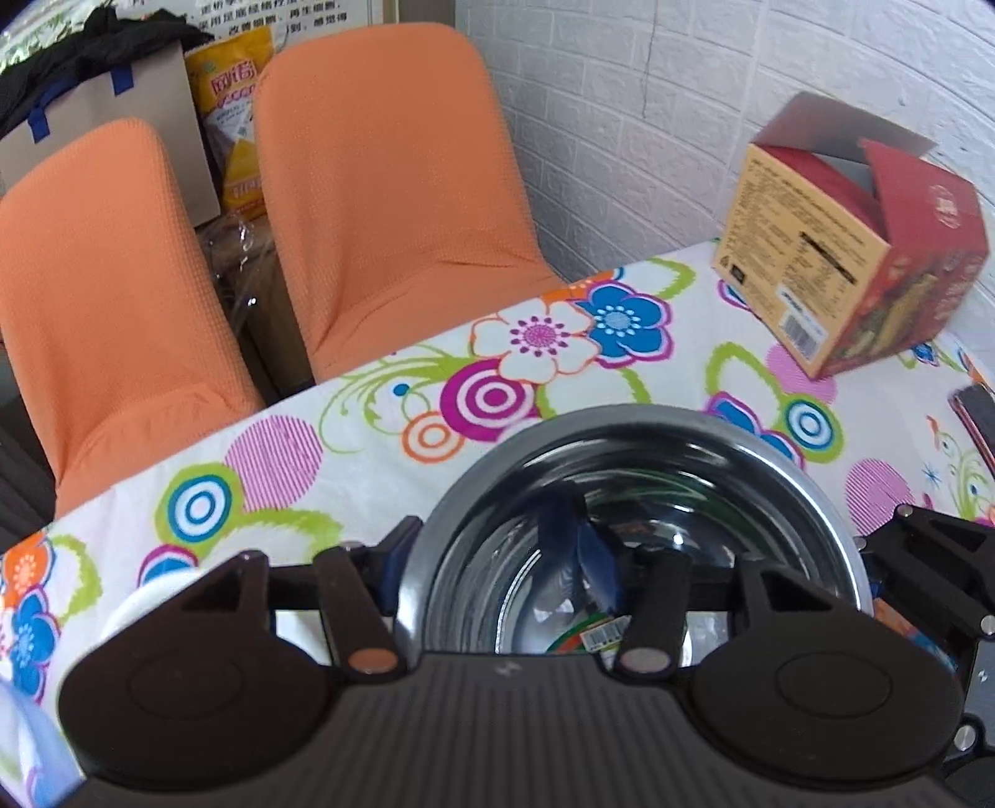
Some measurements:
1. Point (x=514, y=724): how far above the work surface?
5.0in
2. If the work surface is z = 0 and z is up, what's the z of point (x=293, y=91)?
3.2in
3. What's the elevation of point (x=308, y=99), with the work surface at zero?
2.5in
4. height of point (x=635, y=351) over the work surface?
0.0in
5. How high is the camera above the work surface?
7.5in
